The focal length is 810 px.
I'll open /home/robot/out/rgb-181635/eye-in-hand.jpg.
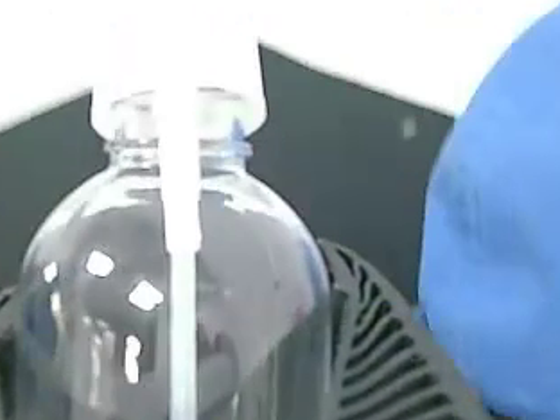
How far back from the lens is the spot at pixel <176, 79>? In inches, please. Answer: 4.1
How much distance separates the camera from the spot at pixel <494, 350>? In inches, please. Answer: 10.3
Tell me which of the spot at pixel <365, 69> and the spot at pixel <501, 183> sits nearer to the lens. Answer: spot at pixel <501, 183>
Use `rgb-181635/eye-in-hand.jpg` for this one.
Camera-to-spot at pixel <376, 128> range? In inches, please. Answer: 18.6
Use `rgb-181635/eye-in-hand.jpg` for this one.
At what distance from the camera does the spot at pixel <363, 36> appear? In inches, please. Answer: 19.3
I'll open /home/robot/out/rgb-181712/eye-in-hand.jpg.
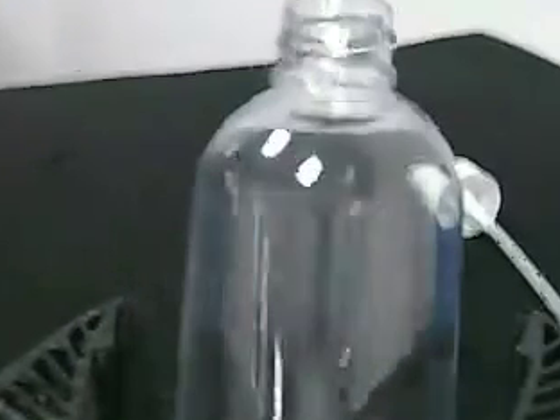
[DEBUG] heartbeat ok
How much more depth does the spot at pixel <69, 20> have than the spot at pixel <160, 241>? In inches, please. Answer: 42.1
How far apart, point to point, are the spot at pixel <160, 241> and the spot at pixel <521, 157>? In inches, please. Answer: 6.8
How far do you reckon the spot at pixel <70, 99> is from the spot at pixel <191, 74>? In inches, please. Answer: 2.8
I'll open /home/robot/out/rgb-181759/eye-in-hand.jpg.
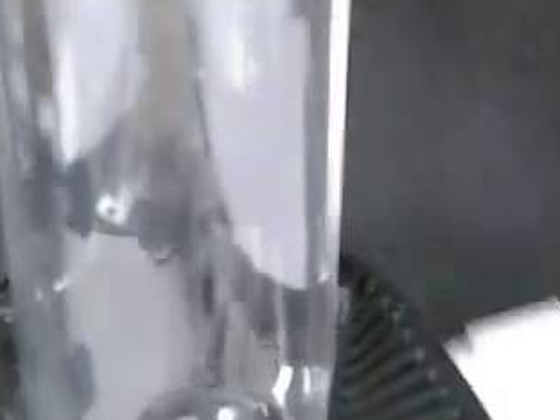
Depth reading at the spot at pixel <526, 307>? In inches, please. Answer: 6.1
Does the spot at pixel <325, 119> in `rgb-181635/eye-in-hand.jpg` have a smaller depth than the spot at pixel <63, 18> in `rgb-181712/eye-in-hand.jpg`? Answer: Yes
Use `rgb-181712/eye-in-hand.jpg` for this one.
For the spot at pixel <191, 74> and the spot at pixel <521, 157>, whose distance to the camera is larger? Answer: spot at pixel <191, 74>
